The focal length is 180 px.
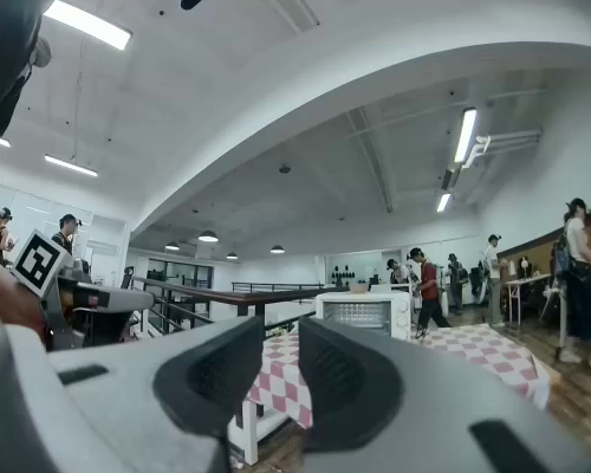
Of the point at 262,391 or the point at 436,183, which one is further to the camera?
the point at 436,183

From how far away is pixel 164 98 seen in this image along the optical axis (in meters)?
1.816

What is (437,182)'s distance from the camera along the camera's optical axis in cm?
412.7

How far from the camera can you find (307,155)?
11.215 feet

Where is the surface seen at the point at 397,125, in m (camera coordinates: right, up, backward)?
(1.766, 1.856, -2.561)

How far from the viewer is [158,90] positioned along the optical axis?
5.458ft

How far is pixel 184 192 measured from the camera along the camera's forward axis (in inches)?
80.28

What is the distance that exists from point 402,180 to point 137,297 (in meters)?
5.195

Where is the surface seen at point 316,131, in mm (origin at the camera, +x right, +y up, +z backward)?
(377, 1792, -2811)

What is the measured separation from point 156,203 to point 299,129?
2714mm

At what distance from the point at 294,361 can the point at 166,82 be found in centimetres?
326.8

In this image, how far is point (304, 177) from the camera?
4.200m

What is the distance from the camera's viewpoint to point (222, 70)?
1.623m

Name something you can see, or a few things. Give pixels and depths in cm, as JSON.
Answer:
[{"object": "oven", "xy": [363, 315], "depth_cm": 97.9}]

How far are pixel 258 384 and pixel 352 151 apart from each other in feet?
12.290

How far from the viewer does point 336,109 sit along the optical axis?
1044 mm

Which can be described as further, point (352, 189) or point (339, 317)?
point (352, 189)

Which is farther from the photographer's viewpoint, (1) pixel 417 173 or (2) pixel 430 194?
(2) pixel 430 194
